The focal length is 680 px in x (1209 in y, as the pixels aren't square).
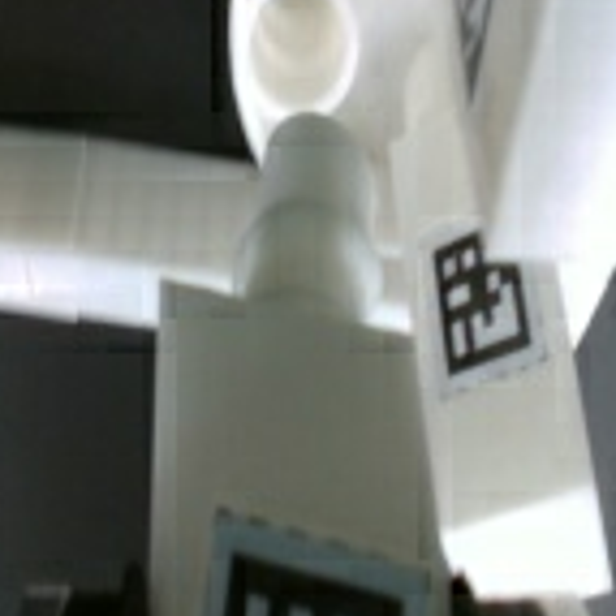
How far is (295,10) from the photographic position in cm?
19.3

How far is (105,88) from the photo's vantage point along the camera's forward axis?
0.743 feet

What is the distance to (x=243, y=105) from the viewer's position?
7.44 inches

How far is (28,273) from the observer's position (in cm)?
22.2

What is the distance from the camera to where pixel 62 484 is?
0.354m

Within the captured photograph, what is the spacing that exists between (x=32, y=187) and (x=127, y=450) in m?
0.129

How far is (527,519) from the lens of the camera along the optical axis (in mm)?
169

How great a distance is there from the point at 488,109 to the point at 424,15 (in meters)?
0.088

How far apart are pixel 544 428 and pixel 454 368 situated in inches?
0.89

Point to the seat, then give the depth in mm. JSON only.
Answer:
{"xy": [346, 19], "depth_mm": 177}

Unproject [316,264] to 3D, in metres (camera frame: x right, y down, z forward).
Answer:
(0.001, -0.003, 0.091)

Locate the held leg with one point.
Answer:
(303, 407)

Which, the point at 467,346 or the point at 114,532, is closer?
the point at 467,346

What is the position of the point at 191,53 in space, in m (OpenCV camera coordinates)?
(-0.038, -0.047, 0.220)

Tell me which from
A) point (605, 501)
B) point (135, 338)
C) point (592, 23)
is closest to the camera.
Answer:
point (592, 23)

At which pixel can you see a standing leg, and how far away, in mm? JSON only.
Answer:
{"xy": [506, 342], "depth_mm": 176}

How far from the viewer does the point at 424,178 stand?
7.51 inches

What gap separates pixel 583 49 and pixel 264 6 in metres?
0.106

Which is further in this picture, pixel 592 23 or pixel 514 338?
pixel 514 338

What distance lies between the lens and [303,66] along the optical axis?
0.191m
